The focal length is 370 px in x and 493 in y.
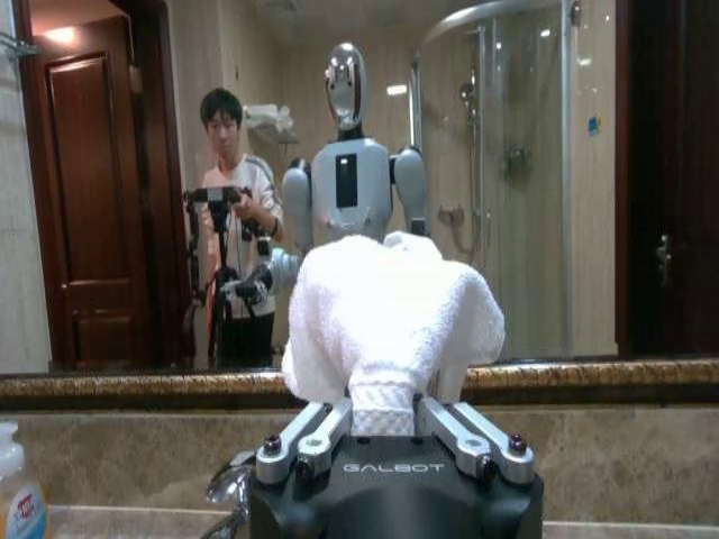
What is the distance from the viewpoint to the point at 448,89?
114.53 inches

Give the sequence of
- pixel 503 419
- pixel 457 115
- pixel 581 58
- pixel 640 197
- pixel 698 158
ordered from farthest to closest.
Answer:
pixel 457 115
pixel 581 58
pixel 640 197
pixel 698 158
pixel 503 419

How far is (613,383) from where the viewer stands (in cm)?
49.6

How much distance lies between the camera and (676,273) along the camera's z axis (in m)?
1.431

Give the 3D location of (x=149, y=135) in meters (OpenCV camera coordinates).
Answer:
(-1.205, -0.589, 2.034)

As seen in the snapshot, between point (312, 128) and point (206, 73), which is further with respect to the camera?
point (312, 128)

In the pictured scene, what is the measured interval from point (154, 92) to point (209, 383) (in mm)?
1923

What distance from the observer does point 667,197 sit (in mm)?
1462

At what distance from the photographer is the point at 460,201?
2938mm

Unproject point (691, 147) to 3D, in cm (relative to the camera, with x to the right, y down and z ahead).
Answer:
(121.8, -35.4, 135.0)

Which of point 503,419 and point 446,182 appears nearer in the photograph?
point 503,419

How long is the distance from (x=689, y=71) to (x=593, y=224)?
620 mm

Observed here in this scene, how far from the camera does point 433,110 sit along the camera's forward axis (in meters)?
2.939

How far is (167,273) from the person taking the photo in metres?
2.081

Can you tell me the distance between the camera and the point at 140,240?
2.080m

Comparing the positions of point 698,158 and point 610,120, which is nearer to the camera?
point 698,158

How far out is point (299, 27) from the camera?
111.16 inches

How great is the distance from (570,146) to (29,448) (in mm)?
2405

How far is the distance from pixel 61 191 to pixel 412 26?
259.4 centimetres

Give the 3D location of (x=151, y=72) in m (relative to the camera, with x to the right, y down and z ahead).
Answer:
(-1.184, -0.844, 2.008)

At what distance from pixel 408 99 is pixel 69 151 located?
2.336 meters

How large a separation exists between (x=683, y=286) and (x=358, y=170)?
129.9 centimetres

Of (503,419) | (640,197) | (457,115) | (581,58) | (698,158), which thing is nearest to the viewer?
(503,419)
